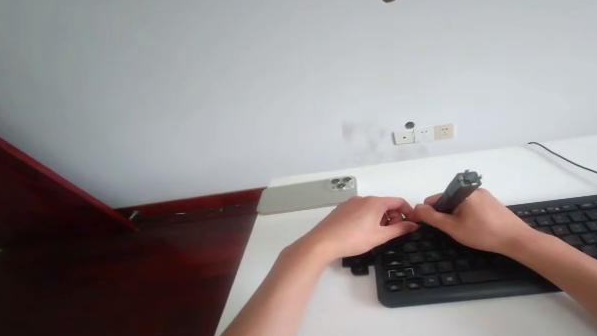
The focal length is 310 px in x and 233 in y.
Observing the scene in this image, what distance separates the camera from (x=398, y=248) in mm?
340

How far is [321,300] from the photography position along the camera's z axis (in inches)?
12.47

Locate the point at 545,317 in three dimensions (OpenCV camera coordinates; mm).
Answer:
(223, 179, 216)

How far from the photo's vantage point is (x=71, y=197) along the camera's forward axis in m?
1.879

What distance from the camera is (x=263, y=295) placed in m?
0.275

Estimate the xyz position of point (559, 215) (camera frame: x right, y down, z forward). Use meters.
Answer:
(0.302, 0.067, 0.298)

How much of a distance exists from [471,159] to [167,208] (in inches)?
73.72

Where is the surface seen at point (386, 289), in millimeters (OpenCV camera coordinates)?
(91, 170, 299)

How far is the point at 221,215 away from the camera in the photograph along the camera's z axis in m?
2.059

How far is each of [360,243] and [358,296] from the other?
78mm

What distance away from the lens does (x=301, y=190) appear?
1.735 ft

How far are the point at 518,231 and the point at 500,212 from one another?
0.030 metres

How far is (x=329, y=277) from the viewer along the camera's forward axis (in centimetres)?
34.6

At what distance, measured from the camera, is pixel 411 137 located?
134.4 centimetres

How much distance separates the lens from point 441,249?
1.021 ft

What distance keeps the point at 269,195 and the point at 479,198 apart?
346mm
